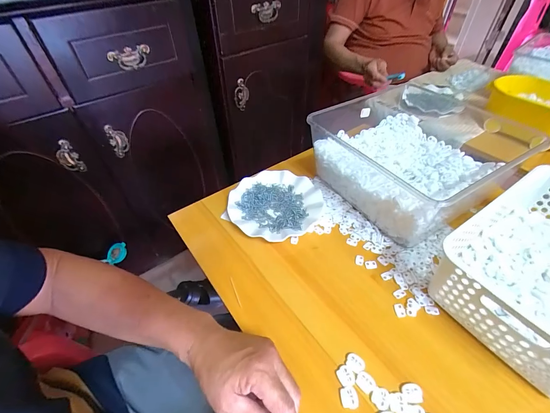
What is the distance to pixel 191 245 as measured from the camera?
1.649 feet

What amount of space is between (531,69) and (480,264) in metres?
0.752

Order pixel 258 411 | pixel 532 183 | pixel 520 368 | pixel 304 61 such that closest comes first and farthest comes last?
pixel 258 411
pixel 520 368
pixel 532 183
pixel 304 61

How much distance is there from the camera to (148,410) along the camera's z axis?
15.51 inches

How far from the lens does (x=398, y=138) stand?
0.633 meters

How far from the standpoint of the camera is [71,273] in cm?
33.7

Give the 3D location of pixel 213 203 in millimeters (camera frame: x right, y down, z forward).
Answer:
(-129, -7, 574)

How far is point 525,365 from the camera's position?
0.321 m

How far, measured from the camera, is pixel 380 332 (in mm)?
383

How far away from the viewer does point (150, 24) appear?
0.596 meters

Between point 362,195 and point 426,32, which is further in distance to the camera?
point 426,32

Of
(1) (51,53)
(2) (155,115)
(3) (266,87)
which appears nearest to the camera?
(1) (51,53)

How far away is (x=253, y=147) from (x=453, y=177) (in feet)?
2.502

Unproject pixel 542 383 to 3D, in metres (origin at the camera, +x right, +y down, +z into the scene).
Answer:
(0.304, 0.201, 0.312)

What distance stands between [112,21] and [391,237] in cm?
67.9

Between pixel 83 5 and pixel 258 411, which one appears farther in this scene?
pixel 83 5

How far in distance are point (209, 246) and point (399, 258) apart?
33.2 cm

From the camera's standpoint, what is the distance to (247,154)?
115.8cm

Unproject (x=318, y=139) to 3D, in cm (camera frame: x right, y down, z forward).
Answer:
(8.9, -13.7, 55.8)

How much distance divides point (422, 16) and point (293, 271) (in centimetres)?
122.6

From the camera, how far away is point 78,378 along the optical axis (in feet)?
1.282

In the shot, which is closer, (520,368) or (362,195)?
(520,368)

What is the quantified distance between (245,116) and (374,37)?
2.031ft
